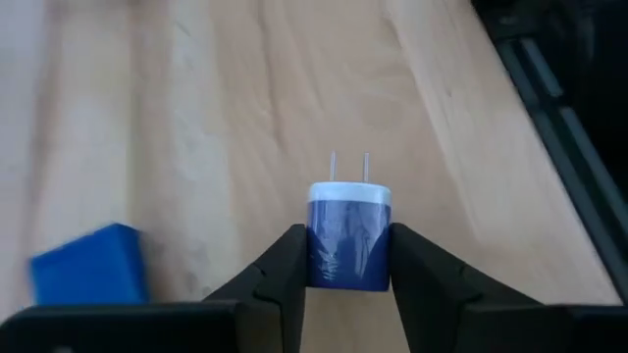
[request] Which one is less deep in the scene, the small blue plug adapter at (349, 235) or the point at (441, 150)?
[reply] the small blue plug adapter at (349, 235)
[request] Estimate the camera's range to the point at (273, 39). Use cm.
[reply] 16.5cm
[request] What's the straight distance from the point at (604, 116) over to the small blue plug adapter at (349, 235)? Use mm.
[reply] 133mm
